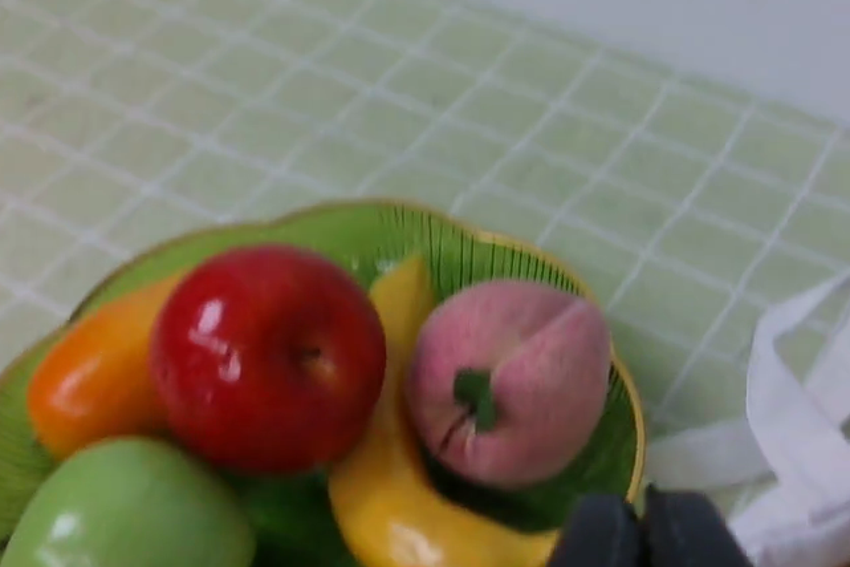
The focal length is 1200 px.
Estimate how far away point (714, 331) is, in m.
0.55
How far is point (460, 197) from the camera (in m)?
0.61
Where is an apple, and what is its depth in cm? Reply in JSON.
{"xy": [267, 329], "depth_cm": 41.2}
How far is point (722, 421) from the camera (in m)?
0.52
